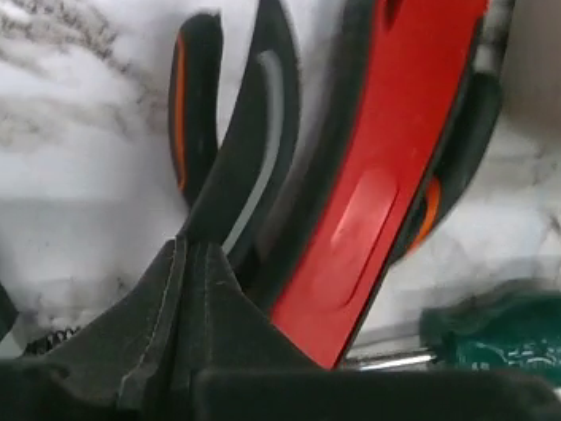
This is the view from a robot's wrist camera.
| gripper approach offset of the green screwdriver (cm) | 1.1 |
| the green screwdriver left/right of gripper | right |
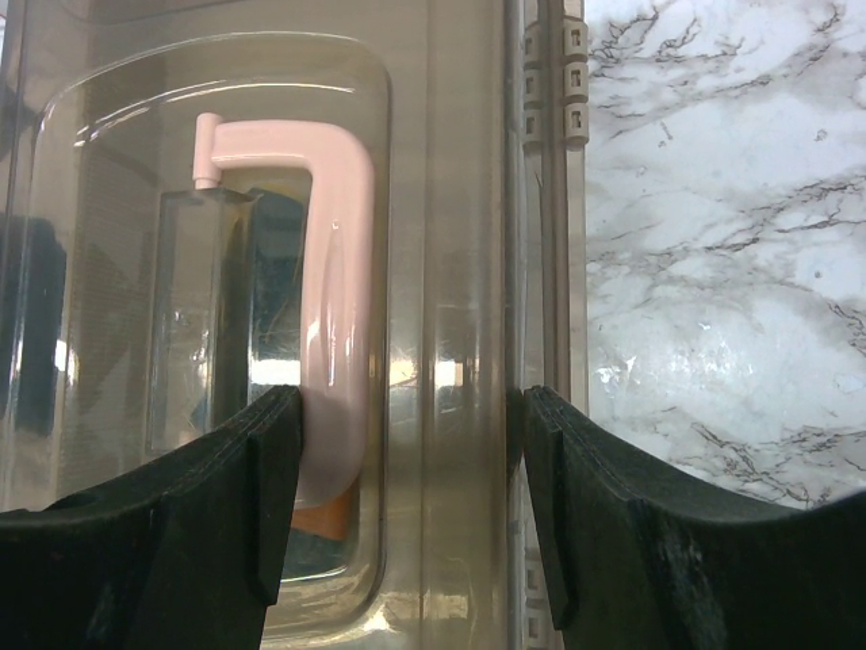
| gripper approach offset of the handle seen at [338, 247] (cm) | 3.3 |
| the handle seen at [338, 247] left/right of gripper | left |
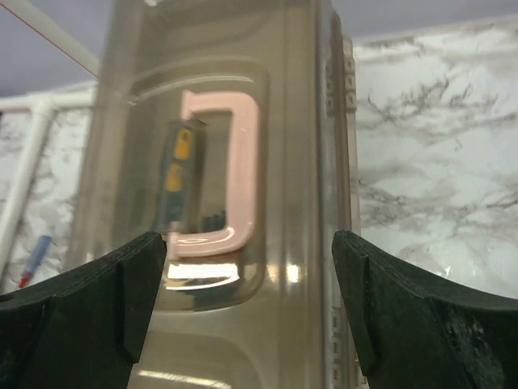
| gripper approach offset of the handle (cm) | 2.5 |
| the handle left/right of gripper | left |
